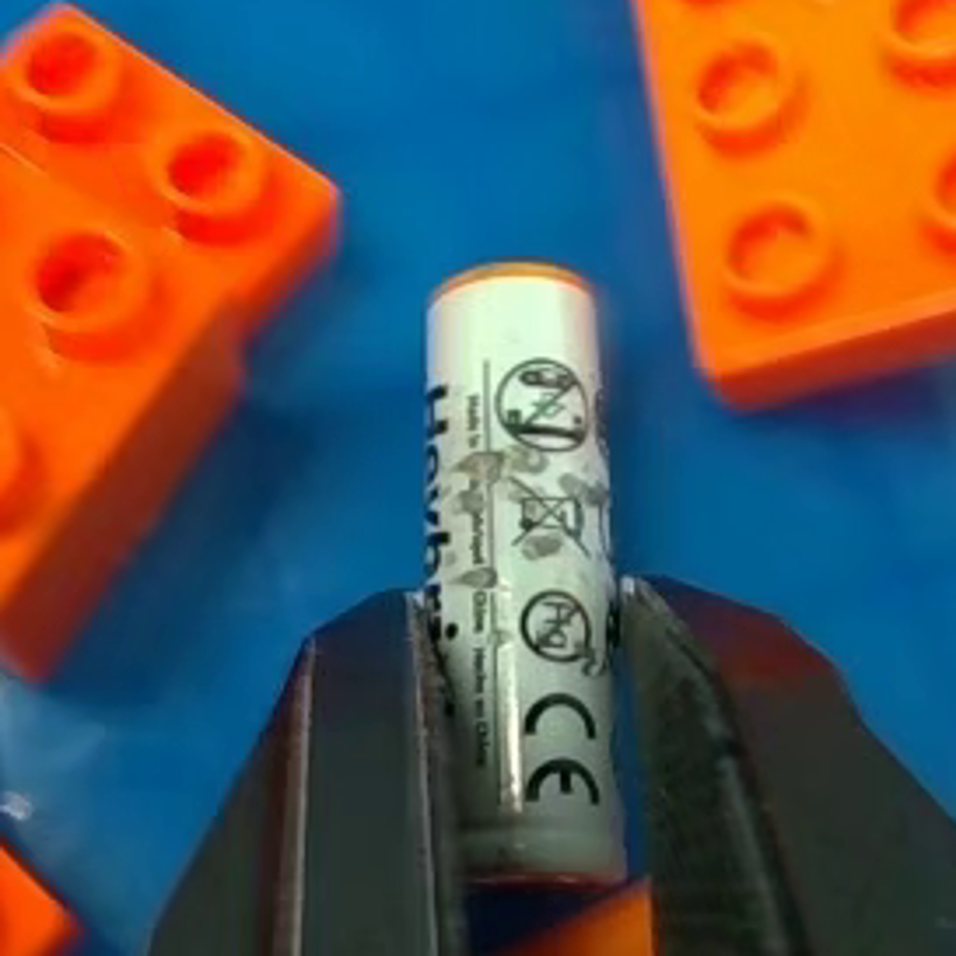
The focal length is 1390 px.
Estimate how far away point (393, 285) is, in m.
0.125
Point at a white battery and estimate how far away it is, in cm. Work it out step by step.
Position in the image: (520, 572)
Edge pixels: (424, 577), (609, 570)
Size in pixels = sqrt((609 - 424)**2 + (577 - 570)**2) = 185 px
True size ~ 1.3 cm
Distance = focal length * true size / size in pixels = 1390 * 1.3 / 185 = 9.8 cm
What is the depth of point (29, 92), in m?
0.119
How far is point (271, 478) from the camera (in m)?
0.120
